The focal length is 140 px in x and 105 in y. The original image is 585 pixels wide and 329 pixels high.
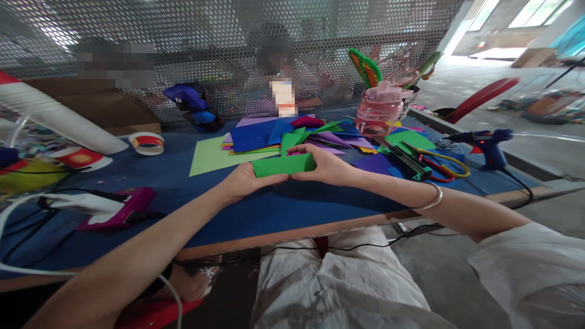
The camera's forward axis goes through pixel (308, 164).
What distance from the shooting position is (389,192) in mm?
215

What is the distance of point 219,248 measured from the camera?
22.5 cm

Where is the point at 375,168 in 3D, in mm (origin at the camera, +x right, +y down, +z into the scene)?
(155, 13, 333)

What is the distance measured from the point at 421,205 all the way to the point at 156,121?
82.4 centimetres

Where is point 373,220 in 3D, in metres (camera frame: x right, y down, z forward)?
(0.109, 0.126, 0.241)

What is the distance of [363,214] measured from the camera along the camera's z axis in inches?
9.89

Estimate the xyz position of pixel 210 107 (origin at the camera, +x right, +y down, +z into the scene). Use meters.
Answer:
(-0.341, -0.261, 0.498)

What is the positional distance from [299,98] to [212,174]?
545 mm

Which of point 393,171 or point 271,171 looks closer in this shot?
point 271,171

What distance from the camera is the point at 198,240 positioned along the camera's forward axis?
22.5 cm

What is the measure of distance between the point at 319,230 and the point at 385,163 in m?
0.242

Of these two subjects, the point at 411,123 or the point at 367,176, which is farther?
the point at 411,123

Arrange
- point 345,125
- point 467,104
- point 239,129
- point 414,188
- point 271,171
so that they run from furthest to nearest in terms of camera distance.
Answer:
point 467,104, point 239,129, point 345,125, point 271,171, point 414,188

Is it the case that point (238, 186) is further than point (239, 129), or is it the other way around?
point (239, 129)

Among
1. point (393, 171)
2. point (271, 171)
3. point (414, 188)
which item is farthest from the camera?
point (393, 171)

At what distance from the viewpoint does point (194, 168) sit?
1.225 feet

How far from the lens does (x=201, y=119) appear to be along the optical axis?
1.569 feet

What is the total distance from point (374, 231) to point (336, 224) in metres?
0.346

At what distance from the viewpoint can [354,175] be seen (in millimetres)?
217

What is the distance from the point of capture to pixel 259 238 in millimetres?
228

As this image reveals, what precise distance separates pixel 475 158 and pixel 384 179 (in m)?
0.312

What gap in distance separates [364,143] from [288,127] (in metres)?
0.255

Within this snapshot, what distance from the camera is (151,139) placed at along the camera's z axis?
0.415 meters
